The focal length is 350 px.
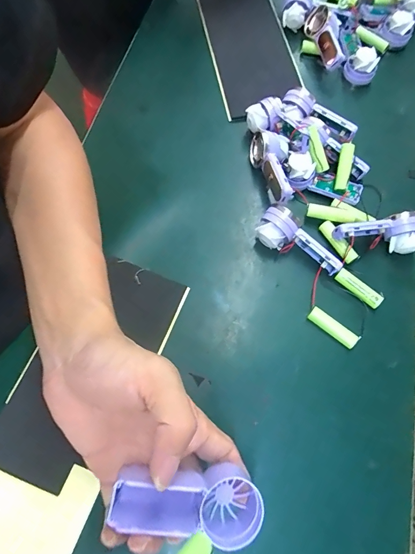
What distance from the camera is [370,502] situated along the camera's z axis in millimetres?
297

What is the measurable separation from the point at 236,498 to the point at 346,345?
16.8cm

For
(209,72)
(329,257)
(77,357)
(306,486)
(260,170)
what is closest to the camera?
(77,357)

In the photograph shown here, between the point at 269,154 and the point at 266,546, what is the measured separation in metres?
0.361

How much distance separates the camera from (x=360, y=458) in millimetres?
308

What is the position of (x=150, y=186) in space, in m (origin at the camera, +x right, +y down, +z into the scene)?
(-0.065, -0.104, 0.401)

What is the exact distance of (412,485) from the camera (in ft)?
0.979

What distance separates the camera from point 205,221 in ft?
1.264

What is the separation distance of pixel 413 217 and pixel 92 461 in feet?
1.148

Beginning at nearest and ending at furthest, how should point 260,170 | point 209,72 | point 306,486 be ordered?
1. point 306,486
2. point 260,170
3. point 209,72

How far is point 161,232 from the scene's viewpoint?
37.7cm

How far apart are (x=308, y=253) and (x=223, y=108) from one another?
0.223 m

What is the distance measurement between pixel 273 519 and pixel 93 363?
0.210m

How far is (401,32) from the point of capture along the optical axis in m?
0.467

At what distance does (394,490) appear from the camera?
298 millimetres

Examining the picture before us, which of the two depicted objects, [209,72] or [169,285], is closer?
[169,285]

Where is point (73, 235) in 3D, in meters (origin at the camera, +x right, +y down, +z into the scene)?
(-0.105, -0.033, 0.284)

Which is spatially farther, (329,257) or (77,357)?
(329,257)

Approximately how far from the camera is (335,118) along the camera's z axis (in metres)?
0.401

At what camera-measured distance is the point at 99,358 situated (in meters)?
0.210

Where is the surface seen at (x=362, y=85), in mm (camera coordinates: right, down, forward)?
(211, -262, 460)

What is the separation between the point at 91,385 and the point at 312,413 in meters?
0.208

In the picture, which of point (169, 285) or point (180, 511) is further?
point (169, 285)
